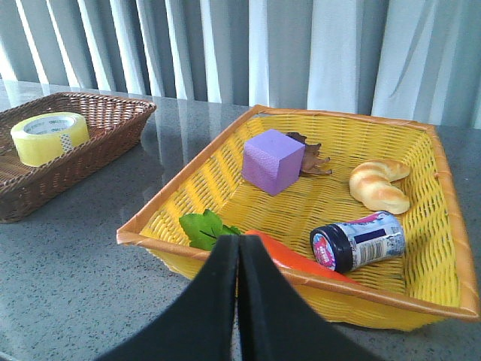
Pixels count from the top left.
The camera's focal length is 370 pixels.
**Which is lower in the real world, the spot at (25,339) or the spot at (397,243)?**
the spot at (25,339)

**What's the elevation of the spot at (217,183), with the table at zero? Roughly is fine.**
36 mm

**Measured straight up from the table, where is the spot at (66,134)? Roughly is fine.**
48 mm

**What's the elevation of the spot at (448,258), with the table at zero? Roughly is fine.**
59 mm

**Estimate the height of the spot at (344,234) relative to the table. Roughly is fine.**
54 mm

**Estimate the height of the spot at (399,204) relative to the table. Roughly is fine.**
30 mm

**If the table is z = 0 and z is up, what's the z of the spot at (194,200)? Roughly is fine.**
44 mm

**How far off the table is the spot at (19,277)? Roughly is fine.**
0 mm

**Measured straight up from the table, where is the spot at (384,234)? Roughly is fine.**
50 mm

